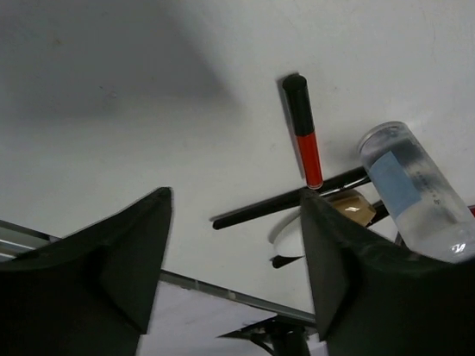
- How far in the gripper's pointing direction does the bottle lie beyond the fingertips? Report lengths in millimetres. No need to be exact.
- about 33 mm
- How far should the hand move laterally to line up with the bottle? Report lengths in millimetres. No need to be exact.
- 106 mm to the right
